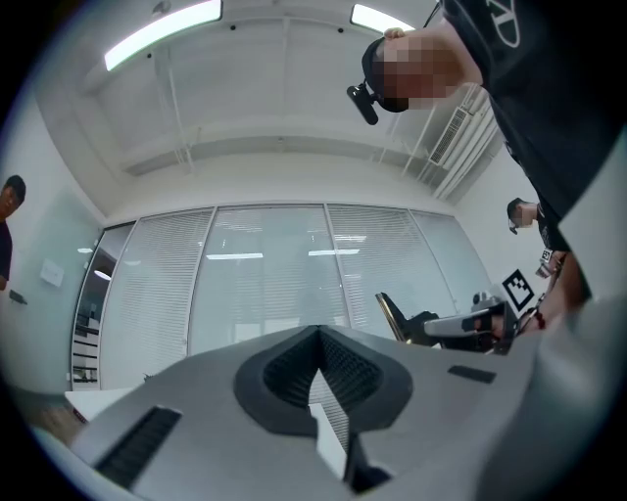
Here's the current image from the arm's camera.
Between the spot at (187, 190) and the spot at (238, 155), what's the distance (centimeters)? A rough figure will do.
about 93 cm
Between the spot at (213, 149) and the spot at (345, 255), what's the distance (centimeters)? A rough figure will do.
about 238 cm
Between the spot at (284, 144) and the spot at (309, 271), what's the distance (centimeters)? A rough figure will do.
about 184 cm
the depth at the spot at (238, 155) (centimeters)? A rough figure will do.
about 185 cm
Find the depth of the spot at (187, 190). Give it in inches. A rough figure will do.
about 54 in
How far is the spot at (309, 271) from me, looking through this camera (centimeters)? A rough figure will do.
about 109 cm
